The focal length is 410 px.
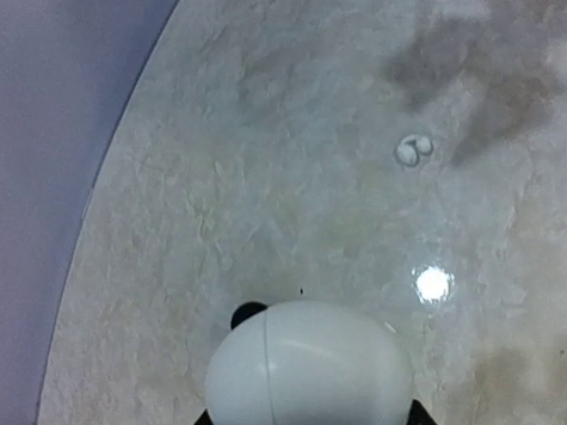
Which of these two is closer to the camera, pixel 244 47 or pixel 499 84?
pixel 499 84

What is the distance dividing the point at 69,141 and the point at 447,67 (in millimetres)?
462

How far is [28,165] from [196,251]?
10.44 inches

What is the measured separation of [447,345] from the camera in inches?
10.26

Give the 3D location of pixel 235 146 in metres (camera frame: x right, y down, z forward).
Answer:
(-0.048, -0.066, 0.402)

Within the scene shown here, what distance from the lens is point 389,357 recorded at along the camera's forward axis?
71 mm

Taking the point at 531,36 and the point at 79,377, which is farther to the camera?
the point at 79,377

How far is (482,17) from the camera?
305 mm

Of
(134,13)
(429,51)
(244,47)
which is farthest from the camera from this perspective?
(134,13)

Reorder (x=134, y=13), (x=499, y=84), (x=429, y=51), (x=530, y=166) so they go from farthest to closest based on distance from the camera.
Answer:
(x=134, y=13)
(x=429, y=51)
(x=499, y=84)
(x=530, y=166)

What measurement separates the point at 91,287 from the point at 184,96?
10.26 inches

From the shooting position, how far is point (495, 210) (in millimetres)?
267

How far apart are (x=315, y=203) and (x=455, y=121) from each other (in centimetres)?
13.4

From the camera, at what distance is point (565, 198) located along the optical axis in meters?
0.242

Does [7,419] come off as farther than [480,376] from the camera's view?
Yes

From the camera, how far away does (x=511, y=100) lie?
27.8 centimetres

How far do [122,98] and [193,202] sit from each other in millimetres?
244

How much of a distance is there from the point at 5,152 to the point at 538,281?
22.06 inches

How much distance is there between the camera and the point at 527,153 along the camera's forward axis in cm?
26.3

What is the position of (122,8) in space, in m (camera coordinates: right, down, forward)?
(-0.231, -0.284, 0.495)

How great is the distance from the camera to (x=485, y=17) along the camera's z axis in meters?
0.304

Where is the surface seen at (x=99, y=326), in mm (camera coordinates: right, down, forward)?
(-222, 135, 442)

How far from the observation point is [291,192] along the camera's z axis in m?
0.355
